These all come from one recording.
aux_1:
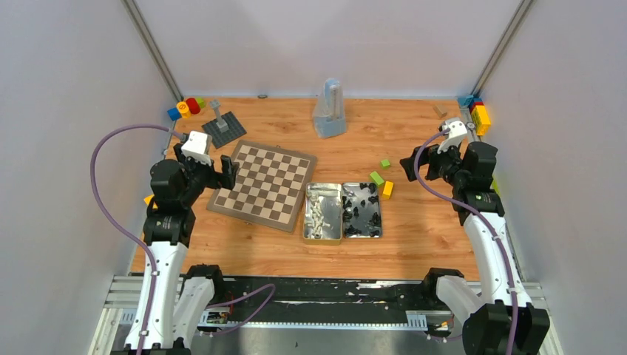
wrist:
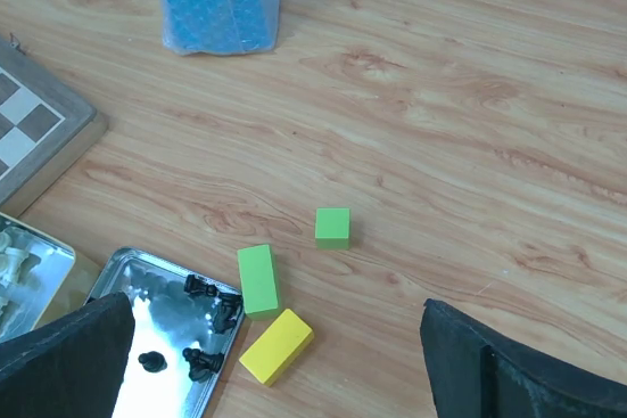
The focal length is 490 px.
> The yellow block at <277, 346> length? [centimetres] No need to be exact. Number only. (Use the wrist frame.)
5
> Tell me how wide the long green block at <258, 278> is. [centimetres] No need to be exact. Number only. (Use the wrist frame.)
3
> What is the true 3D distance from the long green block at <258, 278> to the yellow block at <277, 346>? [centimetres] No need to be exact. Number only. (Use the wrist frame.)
5
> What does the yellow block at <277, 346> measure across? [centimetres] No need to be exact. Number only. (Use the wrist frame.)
3
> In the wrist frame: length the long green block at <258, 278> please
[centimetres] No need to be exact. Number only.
5
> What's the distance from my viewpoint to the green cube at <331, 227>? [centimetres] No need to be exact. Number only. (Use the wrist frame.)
36
